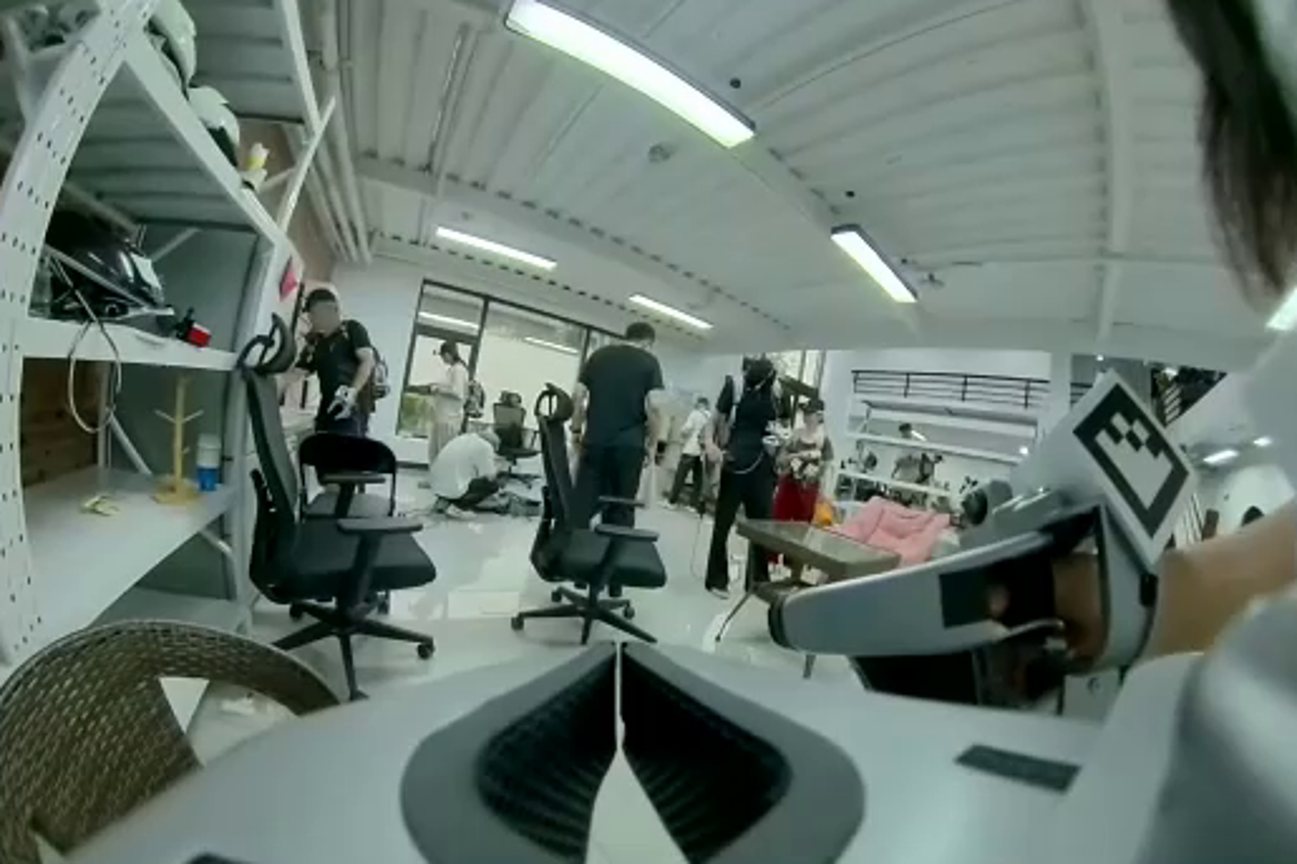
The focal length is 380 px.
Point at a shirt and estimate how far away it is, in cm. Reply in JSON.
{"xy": [467, 454], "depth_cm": 306.1}
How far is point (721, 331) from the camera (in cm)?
501.2
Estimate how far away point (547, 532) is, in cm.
156.7
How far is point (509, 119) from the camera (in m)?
1.979
